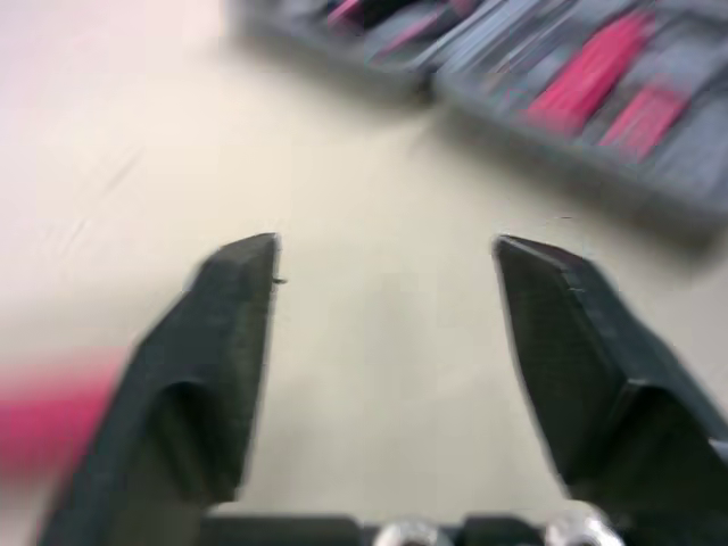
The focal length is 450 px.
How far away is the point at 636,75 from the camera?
18.7cm

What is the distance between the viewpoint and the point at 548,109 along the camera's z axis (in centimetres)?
16.8

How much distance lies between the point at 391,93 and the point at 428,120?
2.2 centimetres

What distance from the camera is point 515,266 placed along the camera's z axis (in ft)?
0.300

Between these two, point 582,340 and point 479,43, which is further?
point 479,43

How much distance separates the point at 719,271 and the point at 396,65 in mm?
144

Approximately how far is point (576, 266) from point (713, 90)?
186mm

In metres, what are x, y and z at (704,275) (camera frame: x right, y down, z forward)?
(0.107, 0.002, 0.137)

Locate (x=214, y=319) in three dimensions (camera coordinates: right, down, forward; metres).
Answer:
(-0.021, 0.007, 0.064)

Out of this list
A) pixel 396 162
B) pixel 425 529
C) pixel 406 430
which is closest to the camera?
pixel 425 529

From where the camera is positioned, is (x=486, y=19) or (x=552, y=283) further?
(x=486, y=19)

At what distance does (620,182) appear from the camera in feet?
0.512

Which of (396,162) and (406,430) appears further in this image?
(396,162)

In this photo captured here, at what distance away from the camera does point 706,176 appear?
15.8cm

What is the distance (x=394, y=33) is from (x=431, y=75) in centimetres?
3.5

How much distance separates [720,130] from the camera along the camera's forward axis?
176 mm

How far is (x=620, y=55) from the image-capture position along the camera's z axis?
0.619 ft

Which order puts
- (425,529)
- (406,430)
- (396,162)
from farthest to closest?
(396,162), (406,430), (425,529)

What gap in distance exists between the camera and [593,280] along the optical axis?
69 mm

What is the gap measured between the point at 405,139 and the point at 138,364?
15.5cm

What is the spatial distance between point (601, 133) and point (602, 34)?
7.0 cm

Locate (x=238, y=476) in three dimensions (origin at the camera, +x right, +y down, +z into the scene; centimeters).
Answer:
(-1.9, 3.2, 6.8)

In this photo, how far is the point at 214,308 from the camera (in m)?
0.065
